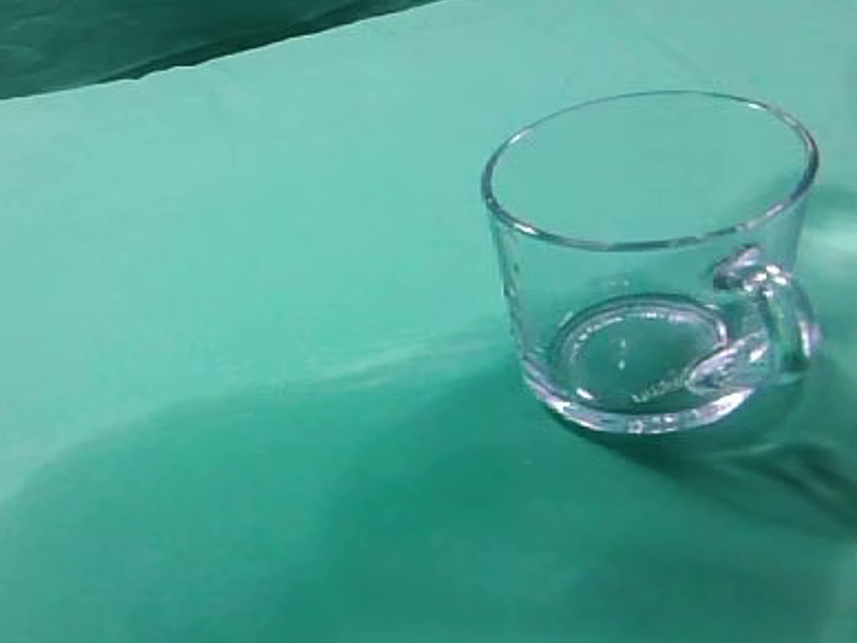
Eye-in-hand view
Input: Is the mug small enough across to fit a 0.06 m opening? True or false?
Output: False.
